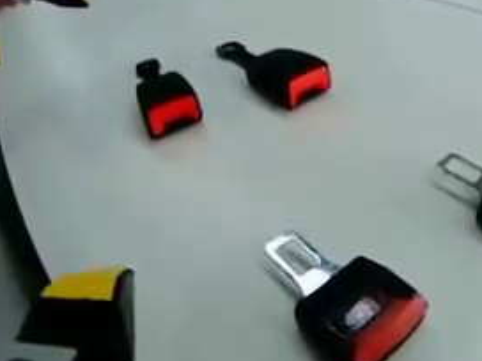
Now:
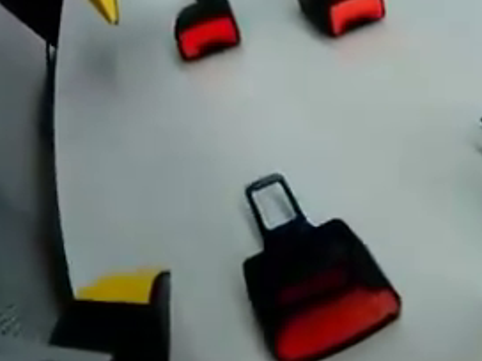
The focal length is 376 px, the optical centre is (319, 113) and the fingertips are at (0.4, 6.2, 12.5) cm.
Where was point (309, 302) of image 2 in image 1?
[360, 322]
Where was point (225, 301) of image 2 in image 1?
[275, 343]
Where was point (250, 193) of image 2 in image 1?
[269, 249]
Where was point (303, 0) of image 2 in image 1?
[250, 75]
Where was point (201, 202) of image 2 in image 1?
[220, 262]
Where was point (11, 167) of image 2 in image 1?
out of view
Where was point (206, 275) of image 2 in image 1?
[249, 325]
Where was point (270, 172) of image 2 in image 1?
[284, 229]
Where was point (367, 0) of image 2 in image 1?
[317, 74]
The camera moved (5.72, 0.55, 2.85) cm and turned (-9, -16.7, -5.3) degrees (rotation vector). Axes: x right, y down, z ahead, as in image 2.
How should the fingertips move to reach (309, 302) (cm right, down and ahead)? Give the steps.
Match in image 1: (360, 322)
Lens distortion: large, but it mostly cancels out here
Corrected for the turn = (360, 322) rotated by (9, 16.7, 5.3) degrees = (453, 269)
Disparity in x = 453 − 309 = 144 px
Pixels from centre = 453 − 319 = 134 px
Depth = (focal length × move right − pixels from centre × move ahead) / disparity = (376 × 5.72 − 134 × 2.85) / 144 = (2150.72 − 381.9) / 144 = 1768.82 / 144 = 12.3 cm
Right of the camera ≈ -0.4 cm
Down from the camera ≈ 6.8 cm
Offset = (right, down, depth) − fingertips = (-0.4, 6.8, 12.3) − (0.4, 6.2, 12.5) = (-0.8, 0.6, -0.2) cm
Between the fingers? yes
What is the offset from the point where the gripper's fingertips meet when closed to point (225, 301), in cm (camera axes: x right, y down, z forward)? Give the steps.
Match in image 1: (275, 343)
Lens distortion: large, but it mostly cancels out here
Corrected for the turn = (275, 343) rotated by (9, 16.7, 5.3) degrees = (368, 269)
Disparity in x = 368 − 225 = 143 px
Pixels from centre = 368 − 319 = 49 px
Depth = (focal length × move right − pixels from centre × move ahead) / disparity = (376 × 5.72 − 49 × 2.85) / 143 = (2150.72 − 139.65) / 143 = 2011.07 / 143 = 14.1 cm
Right of the camera ≈ -4.0 cm
Down from the camera ≈ 8.0 cm
Offset = (right, down, depth) − fingertips = (-4.0, 8.0, 14.1) − (0.4, 6.2, 12.5) = (-4.4, 1.8, 1.6) cm
Between the fingers? no
